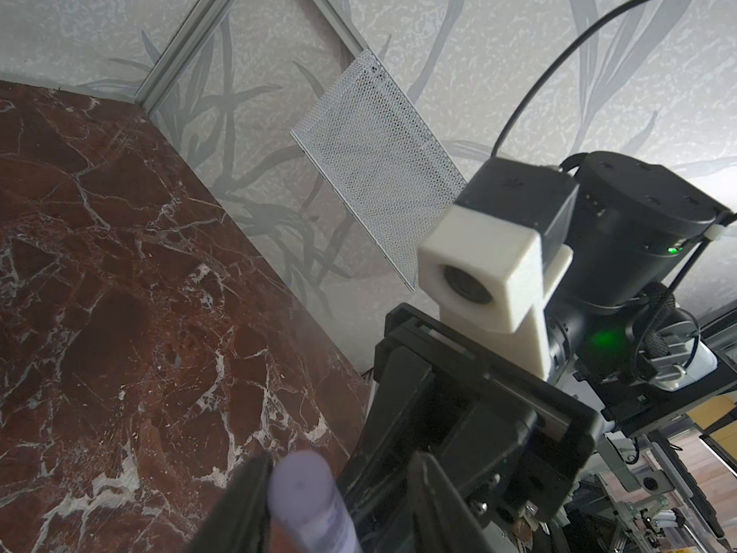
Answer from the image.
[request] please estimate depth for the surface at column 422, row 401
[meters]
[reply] 0.162 m.
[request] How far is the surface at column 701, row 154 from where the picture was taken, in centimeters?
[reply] 65.0 cm.
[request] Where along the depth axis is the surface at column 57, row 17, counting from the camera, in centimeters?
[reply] 46.1 cm.
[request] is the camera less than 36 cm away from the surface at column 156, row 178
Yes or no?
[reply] No.
